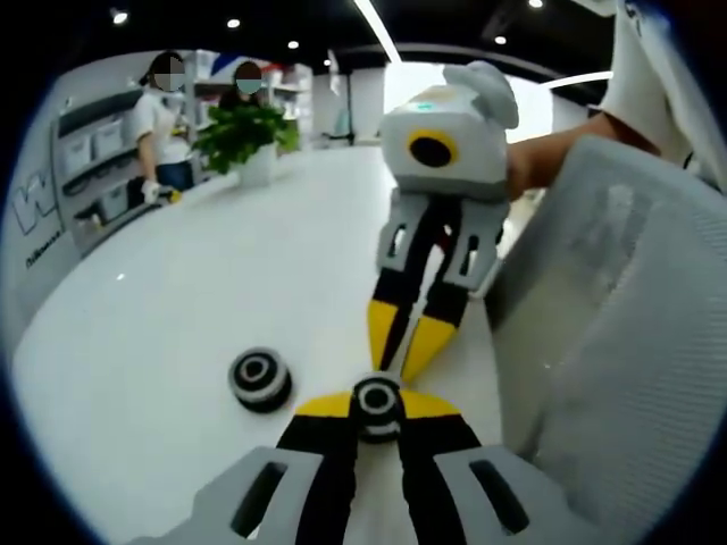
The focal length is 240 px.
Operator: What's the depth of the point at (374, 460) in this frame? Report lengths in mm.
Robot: 106 millimetres.
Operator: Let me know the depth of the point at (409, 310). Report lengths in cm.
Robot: 15.7 centimetres.
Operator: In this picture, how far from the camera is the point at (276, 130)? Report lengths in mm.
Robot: 575 millimetres.
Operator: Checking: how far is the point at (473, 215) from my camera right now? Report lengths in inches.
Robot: 5.4 inches.
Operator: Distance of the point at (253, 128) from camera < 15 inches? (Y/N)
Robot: N.
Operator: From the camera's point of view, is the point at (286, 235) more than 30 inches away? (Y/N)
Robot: N.
